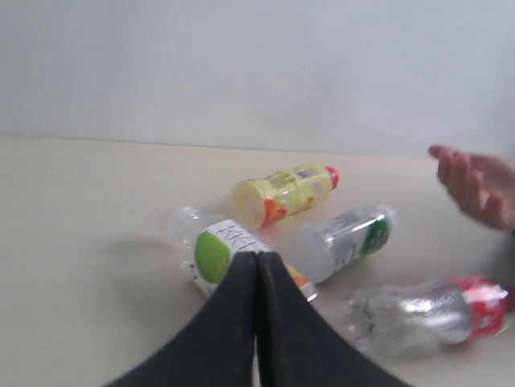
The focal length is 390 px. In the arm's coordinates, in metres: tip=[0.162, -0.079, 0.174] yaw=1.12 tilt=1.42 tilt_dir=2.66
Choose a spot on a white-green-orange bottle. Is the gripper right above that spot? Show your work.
White-green-orange bottle: at (211, 252)
Spot straight below the gripper: below the image
Offset right in the image ~ -0.014 m
Offset up in the image ~ 0.199 m
Image right, in the arm's axes = (cos(yaw), sin(yaw)) = (cos(1.12), sin(1.12)) = (0.436, 0.900)
Image up, in the arm's axes = (-sin(yaw), cos(yaw)) = (-0.900, 0.436)
Move = offset right * image right + offset up * image up = -0.014 * (0.436, 0.900) + 0.199 * (-0.900, 0.436) = (-0.185, 0.074) m
Target = tip + move = (0.162, -0.079) + (-0.185, 0.074) = (-0.023, -0.005) m
Distance to move = sqrt((-0.185)**2 + 0.074**2) = 0.199 m
Lined up (within 0.02 m)? 0.199 >= 0.02, so no
